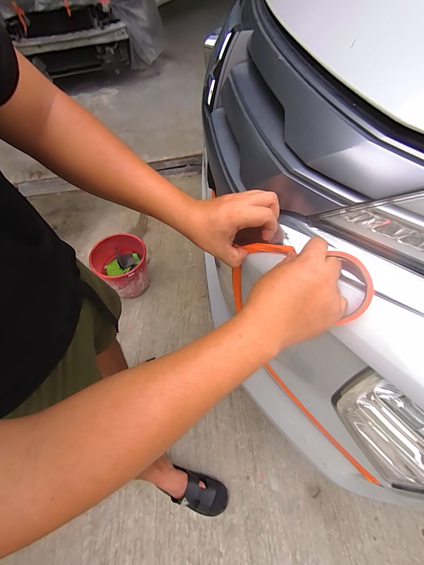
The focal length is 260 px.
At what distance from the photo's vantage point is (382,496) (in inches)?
19.02

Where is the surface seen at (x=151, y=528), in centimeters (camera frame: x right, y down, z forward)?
(-21.4, 86.9, 92.1)

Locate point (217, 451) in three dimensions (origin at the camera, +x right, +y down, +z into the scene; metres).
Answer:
(0.023, 0.677, 1.043)

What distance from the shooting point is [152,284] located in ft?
4.78

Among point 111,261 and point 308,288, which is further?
point 111,261

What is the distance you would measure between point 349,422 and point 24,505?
460 millimetres

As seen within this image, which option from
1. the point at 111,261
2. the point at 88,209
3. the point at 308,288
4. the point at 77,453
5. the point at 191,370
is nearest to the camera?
the point at 77,453

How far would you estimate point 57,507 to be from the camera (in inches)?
7.24

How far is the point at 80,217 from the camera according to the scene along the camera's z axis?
1791 millimetres

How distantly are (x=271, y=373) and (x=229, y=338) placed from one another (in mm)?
349

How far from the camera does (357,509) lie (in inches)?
37.58

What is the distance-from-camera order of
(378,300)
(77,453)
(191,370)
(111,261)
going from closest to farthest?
(77,453), (191,370), (378,300), (111,261)

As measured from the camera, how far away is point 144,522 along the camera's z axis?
3.063ft

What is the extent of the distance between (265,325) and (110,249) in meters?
1.26

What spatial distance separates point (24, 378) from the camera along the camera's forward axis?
335mm

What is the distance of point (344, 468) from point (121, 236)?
1245 millimetres

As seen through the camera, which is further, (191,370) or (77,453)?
(191,370)

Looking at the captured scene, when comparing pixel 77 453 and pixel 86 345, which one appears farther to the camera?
pixel 86 345

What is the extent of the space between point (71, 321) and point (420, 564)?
1.38m

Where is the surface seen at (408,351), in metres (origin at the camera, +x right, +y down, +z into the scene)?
(0.214, 0.075, 0.284)

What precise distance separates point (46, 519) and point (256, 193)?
0.38m

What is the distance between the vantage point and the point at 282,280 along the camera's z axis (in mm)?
270

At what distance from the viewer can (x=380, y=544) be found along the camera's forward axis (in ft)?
2.98
